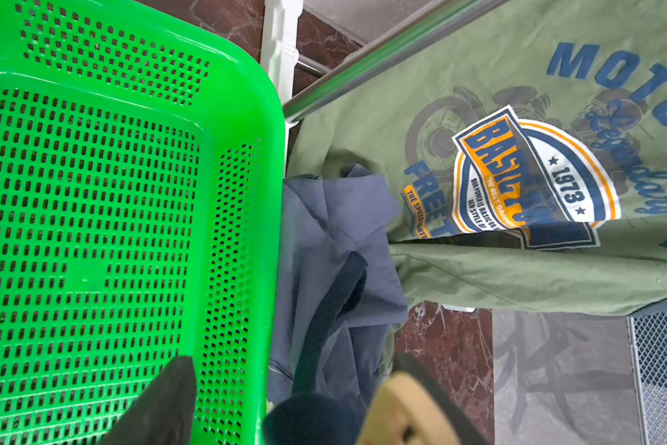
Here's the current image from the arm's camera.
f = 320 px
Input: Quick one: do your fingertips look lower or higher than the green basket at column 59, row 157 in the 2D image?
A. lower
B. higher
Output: A.
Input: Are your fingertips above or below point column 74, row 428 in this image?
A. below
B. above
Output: B.
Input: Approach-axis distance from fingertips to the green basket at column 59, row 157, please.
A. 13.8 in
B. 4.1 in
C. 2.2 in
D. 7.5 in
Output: D.
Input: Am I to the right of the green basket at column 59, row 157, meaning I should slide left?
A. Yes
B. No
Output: A.
